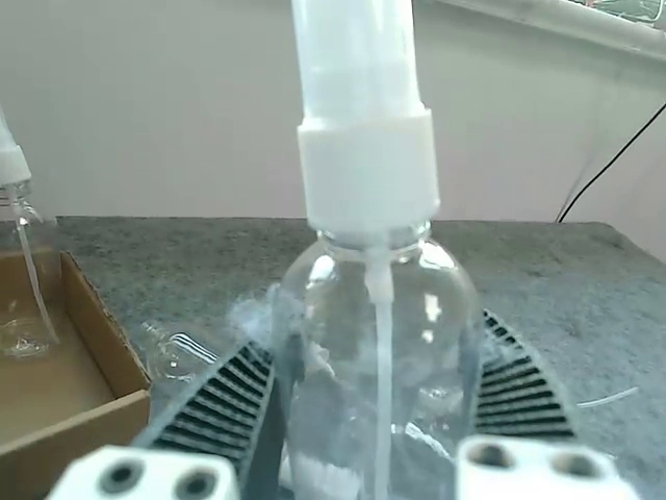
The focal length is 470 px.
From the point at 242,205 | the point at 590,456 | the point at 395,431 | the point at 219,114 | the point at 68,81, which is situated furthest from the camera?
the point at 242,205

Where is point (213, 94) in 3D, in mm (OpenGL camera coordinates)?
(-108, 141, -428)

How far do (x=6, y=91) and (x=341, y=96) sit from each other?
1.290ft

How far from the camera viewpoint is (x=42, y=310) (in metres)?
0.29

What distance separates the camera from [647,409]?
0.34 m

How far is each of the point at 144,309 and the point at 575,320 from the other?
1.190 ft

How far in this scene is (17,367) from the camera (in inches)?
10.33

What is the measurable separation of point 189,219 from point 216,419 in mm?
374

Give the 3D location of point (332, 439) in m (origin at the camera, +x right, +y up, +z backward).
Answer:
(0.000, -0.042, -0.104)

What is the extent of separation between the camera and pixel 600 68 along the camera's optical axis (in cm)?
59.5

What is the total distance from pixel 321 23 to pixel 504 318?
0.37 meters

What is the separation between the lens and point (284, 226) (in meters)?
0.47

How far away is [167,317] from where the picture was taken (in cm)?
32.3

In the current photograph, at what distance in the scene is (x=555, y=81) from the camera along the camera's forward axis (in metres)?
0.58

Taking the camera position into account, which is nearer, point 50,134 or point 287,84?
point 50,134

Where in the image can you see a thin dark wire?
(614, 159)

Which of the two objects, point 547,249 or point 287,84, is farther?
point 547,249

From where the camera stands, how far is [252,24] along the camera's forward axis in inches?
16.19
